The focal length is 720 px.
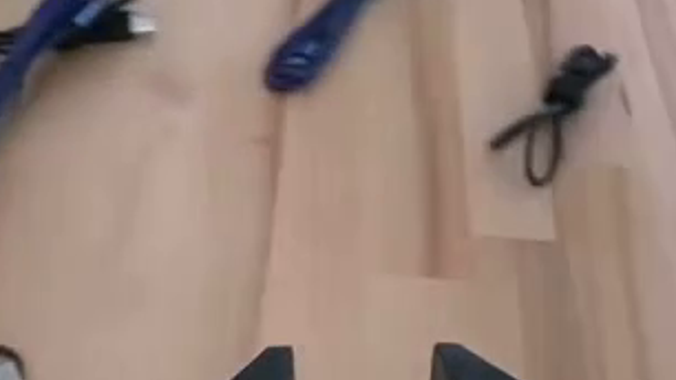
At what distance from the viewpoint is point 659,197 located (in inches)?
14.28

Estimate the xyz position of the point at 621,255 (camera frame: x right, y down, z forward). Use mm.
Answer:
(132, 31, 339)

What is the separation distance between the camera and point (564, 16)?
44.6 centimetres

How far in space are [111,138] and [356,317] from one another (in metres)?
0.16

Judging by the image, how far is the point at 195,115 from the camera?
14.87 inches

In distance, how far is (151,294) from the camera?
30.9 cm

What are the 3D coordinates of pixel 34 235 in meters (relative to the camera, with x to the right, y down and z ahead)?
(-0.141, 0.021, 0.324)

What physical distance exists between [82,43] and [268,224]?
0.524 ft

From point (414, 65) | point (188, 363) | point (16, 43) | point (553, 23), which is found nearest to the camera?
point (188, 363)

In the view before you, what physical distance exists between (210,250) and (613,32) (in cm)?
27.6

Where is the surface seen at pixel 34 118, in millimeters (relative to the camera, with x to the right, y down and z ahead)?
(-159, -37, 370)

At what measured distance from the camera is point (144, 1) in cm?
43.4

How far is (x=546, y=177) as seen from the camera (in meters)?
0.36

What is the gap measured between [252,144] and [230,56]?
67 mm

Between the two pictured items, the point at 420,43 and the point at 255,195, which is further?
the point at 420,43

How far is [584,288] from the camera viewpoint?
32.6 cm

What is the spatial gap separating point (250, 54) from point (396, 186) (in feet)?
0.40

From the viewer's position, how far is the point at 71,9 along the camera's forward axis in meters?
0.39

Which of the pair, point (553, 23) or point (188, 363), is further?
point (553, 23)

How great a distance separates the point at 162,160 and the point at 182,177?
0.052 feet

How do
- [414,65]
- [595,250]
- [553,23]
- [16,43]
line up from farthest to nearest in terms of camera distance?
[553,23]
[414,65]
[16,43]
[595,250]

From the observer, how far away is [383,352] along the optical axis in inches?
11.77

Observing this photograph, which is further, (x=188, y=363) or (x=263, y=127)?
(x=263, y=127)
